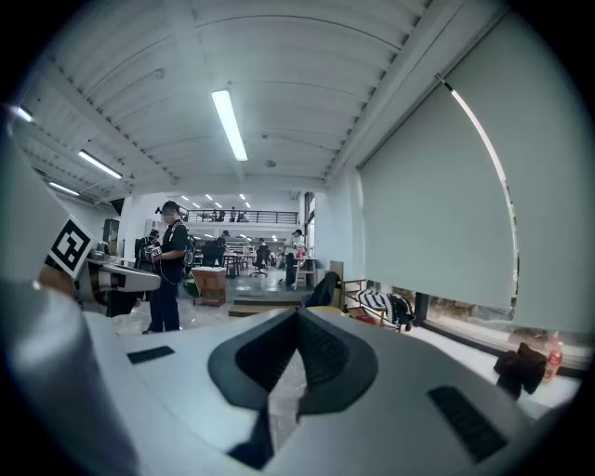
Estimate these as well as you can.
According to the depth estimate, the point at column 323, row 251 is 3.4 meters from the camera.
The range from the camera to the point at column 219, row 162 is 2.4 meters.
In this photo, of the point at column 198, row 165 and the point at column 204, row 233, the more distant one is the point at column 204, row 233.
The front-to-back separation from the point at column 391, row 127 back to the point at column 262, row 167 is 1.5 meters.
